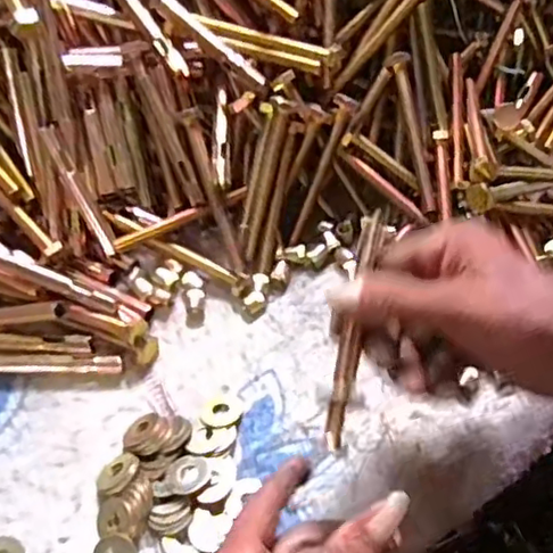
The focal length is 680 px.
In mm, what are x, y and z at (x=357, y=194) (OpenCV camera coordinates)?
(58, -56, 471)

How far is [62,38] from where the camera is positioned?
483 millimetres

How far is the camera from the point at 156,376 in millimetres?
436

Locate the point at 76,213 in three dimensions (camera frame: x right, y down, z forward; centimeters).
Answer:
(-12.3, -3.9, 46.9)

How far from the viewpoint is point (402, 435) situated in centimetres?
38.9

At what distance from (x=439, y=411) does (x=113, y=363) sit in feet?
0.654

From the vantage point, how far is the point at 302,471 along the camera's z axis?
0.343 meters

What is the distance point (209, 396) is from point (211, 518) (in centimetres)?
7.4

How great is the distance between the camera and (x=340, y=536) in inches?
11.42

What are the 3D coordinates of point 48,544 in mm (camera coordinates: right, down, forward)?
(-120, 146, 389)

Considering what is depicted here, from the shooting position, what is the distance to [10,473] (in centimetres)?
41.2

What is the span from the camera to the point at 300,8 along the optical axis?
1.508 feet

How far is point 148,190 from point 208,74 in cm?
8.8

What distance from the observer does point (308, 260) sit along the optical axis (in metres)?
0.464

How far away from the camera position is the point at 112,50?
1.547ft

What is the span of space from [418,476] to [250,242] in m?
0.186

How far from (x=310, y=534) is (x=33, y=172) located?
293mm
